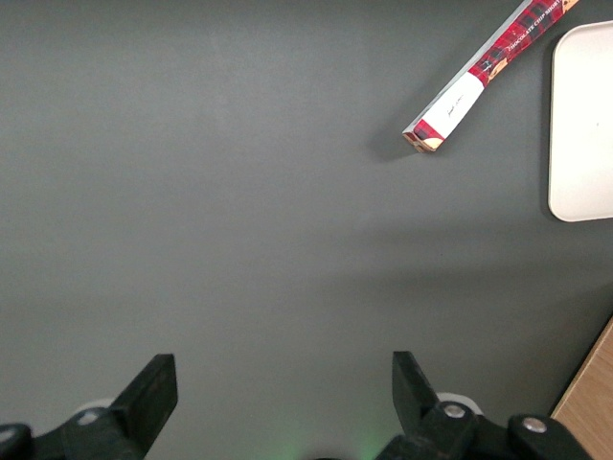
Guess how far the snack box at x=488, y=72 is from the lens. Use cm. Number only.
45.9
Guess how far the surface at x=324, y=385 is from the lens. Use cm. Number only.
65.0
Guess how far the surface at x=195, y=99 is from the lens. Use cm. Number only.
52.2
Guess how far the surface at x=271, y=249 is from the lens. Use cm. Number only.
58.0
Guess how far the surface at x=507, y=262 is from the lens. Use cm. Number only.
58.2
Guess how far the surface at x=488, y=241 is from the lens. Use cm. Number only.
57.3
